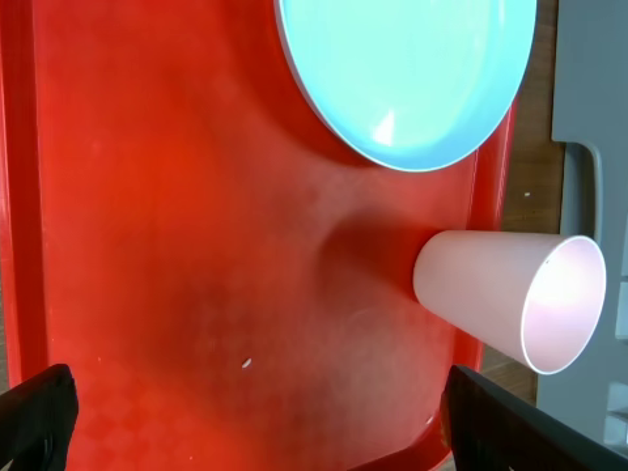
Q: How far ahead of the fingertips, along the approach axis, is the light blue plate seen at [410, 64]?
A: 0.20m.
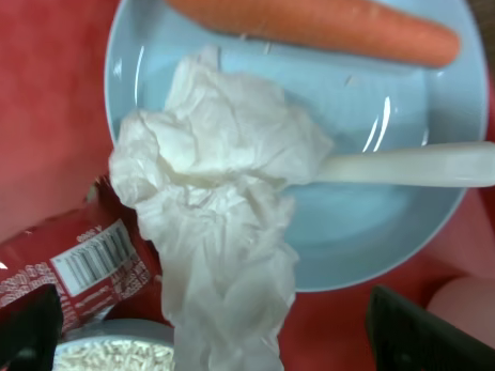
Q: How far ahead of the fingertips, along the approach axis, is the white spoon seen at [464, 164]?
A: 0.08m.
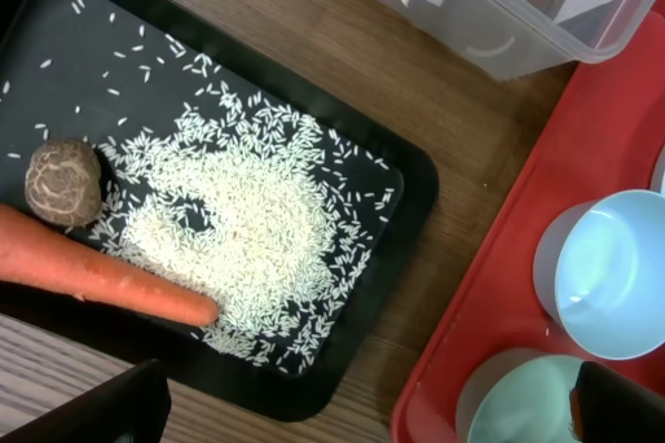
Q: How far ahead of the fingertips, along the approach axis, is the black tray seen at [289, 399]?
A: 0.13m.
